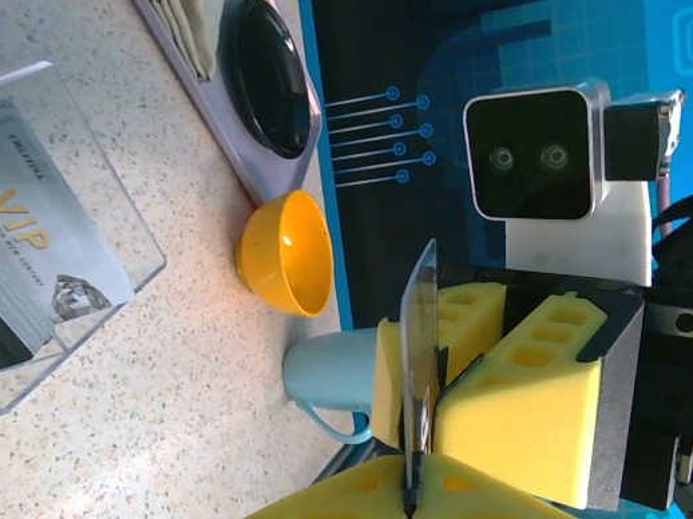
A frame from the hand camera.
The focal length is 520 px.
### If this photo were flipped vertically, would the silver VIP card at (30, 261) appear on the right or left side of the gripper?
left

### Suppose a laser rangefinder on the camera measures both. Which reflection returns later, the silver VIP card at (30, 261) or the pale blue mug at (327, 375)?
the pale blue mug

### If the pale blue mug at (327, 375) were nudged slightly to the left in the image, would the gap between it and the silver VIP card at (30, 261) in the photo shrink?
yes

